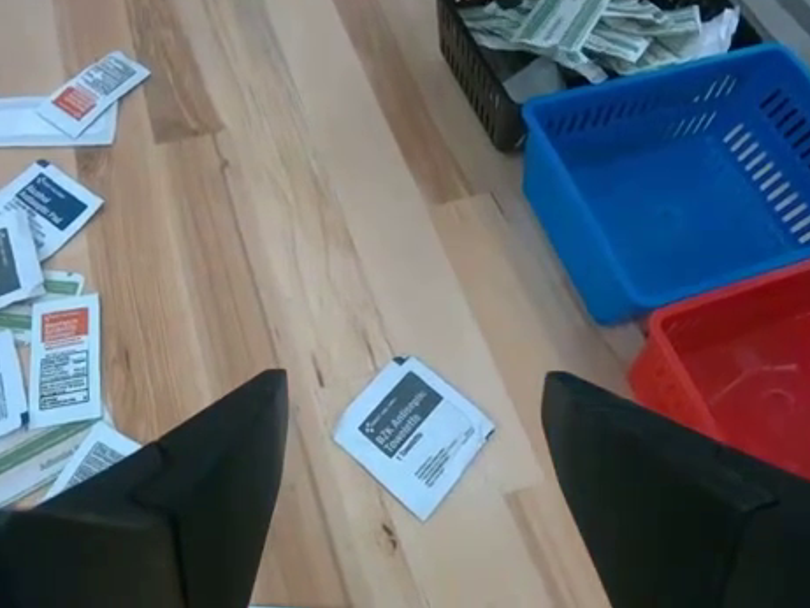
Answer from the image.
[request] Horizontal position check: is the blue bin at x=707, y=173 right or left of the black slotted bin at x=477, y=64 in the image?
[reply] right
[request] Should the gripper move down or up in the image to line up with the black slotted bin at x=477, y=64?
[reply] up
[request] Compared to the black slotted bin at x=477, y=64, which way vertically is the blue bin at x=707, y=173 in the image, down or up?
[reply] down
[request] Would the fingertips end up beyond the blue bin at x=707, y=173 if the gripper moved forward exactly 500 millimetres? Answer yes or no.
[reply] yes
